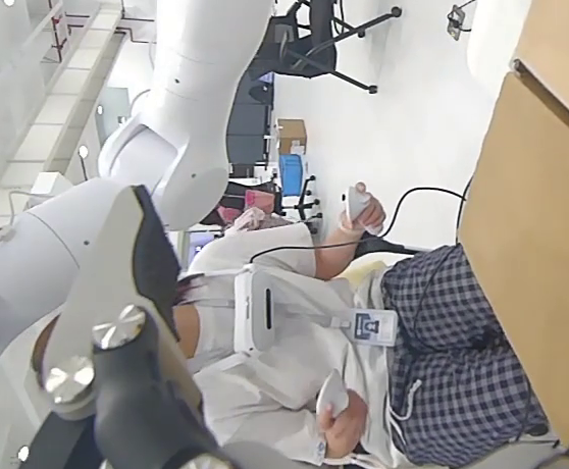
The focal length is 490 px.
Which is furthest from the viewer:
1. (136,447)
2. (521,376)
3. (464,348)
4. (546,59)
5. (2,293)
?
(464,348)

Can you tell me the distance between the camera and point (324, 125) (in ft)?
12.811

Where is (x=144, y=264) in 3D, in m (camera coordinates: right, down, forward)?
(-0.027, 0.005, 0.107)

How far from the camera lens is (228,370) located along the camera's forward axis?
0.954 metres

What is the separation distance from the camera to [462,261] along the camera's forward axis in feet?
2.677

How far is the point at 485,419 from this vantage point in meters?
0.767

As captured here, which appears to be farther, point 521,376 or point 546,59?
point 521,376

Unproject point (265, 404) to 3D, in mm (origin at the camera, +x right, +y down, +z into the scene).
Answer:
(-34, 305, 973)

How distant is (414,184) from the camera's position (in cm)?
224.6

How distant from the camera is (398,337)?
959 mm

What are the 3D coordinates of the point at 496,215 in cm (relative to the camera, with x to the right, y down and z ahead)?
(11.1, -0.9, 24.9)

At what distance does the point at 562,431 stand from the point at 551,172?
4.50 inches

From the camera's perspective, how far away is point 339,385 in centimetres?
95.0

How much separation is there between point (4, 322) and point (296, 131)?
4.268m

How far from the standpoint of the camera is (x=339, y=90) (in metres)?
3.407

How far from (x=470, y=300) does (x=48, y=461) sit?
0.807 m

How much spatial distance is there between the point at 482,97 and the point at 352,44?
1.669m

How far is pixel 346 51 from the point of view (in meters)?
3.159

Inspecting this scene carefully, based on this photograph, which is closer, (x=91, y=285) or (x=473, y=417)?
(x=91, y=285)

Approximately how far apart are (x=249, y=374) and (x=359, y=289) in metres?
0.266

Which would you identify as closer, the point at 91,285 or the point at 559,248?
the point at 91,285

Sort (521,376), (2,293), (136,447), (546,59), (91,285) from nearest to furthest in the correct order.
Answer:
(136,447), (91,285), (546,59), (2,293), (521,376)

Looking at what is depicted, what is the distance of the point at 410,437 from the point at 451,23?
1495 millimetres
